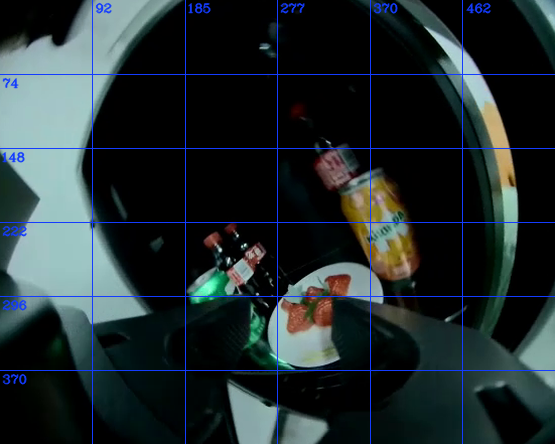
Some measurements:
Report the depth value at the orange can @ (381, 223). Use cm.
11.9

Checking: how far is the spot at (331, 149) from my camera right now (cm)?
16.9

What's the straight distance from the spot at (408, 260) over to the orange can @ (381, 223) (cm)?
5.4

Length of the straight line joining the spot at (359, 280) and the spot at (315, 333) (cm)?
8.1

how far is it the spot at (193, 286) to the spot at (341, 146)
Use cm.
26.3

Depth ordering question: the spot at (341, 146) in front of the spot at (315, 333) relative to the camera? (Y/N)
N

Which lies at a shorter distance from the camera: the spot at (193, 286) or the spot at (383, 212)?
spot at (383, 212)

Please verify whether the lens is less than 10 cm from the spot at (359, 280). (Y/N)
N

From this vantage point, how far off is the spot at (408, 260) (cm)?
12.0

